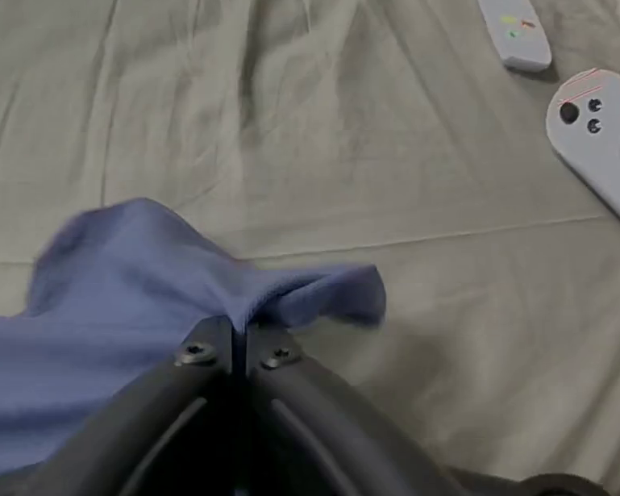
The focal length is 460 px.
How far apart are point (x=340, y=157) and point (x=140, y=399) in real space, point to point? [centimeters] Reply in plain English.

Just about 20.8 cm.

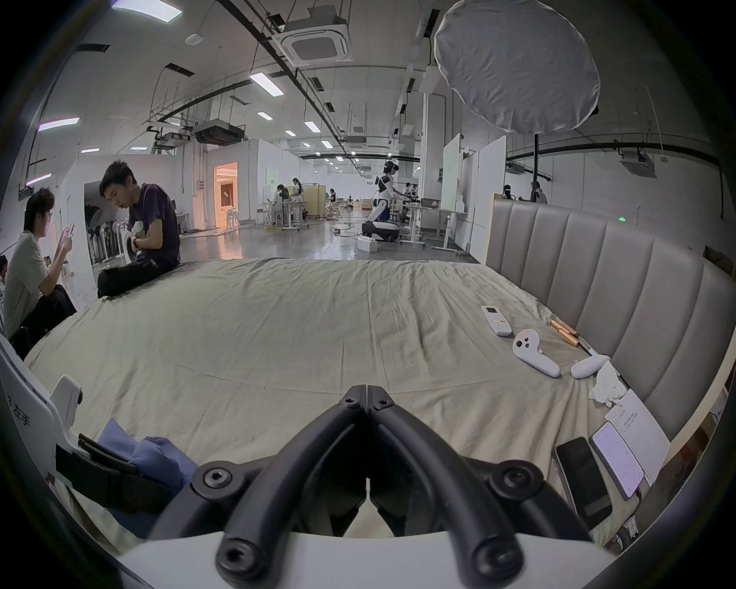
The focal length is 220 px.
How far apart are point (x=361, y=350) and point (x=317, y=172) in real space, point to point? [centimeters] Reply in plain English.

Just about 754.1 cm.

